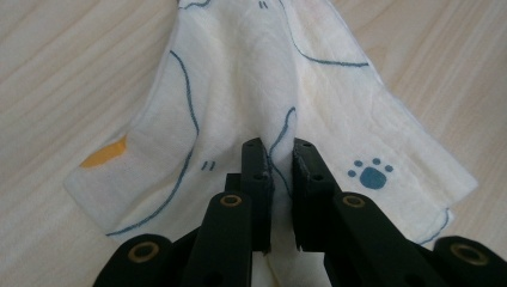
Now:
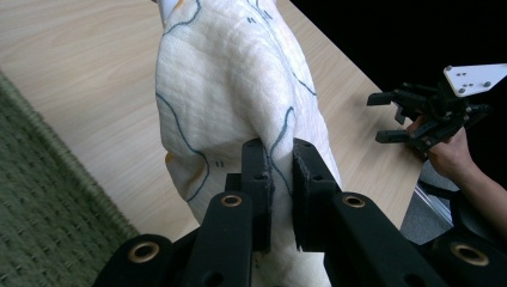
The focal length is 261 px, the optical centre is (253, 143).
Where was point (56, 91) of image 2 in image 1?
out of view
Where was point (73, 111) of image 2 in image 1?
out of view
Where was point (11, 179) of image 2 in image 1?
out of view
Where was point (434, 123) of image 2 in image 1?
out of view
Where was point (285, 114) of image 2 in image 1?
moved
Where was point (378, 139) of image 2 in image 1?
out of view
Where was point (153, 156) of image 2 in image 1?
out of view
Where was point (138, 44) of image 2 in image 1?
out of view
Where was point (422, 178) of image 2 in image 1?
out of view
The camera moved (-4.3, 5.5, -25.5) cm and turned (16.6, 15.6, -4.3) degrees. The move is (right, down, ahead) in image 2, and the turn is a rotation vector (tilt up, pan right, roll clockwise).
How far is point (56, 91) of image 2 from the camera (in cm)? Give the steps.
Same point in image 1: out of view, so can't triangulate
Estimated depth ~ 27.6 cm
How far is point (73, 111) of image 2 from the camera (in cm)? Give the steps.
Same point in image 1: out of view, so can't triangulate
Estimated depth ~ 27.5 cm
